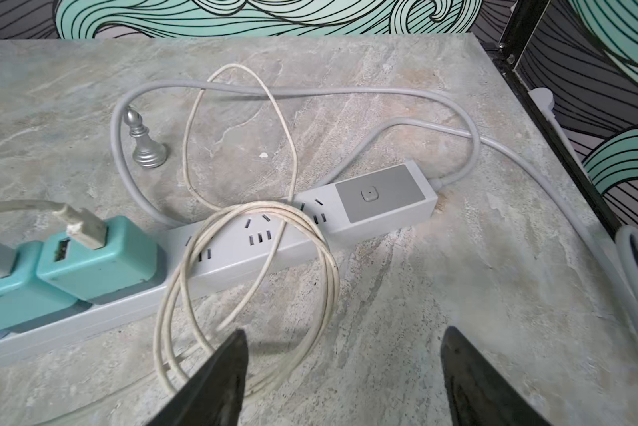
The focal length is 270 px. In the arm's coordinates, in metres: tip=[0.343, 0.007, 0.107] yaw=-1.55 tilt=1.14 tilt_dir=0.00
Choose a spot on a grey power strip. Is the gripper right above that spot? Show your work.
Grey power strip: at (361, 207)
Where the gripper would land: (333, 379)
Error right in the image ≈ 0.021 m
Error up in the image ≈ 0.107 m
Image right, in the arm's axes = (cos(yaw), sin(yaw)) = (cos(-1.55), sin(-1.55)) = (0.021, -1.000)
Image up, in the arm's axes = (-sin(yaw), cos(yaw)) = (1.000, 0.021)
Move = error right × image right + error up × image up = 0.021 × (0.021, -1.000) + 0.107 × (1.000, 0.021) = (0.107, -0.019) m
Target = tip + move = (0.343, 0.007) + (0.107, -0.019) = (0.450, -0.012) m
Length of the move = √(0.107² + (-0.019)²) = 0.109 m
Lined up (within 0.02 m)? 0.109 ≥ 0.02, so no
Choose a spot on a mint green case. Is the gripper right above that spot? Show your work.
Mint green case: at (90, 272)
Where the gripper would land: (333, 379)
Error right in the image ≈ -0.134 m
Error up in the image ≈ 0.038 m
Image right, in the arm's axes = (cos(yaw), sin(yaw)) = (cos(-1.55), sin(-1.55)) = (0.021, -1.000)
Image up, in the arm's axes = (-sin(yaw), cos(yaw)) = (1.000, 0.021)
Move = error right × image right + error up × image up = -0.134 × (0.021, -1.000) + 0.038 × (1.000, 0.021) = (0.035, 0.135) m
Target = tip + move = (0.343, 0.007) + (0.035, 0.135) = (0.378, 0.142) m
Length of the move = √(0.035² + 0.135²) = 0.139 m
Lined up (within 0.02 m)? 0.139 ≥ 0.02, so no
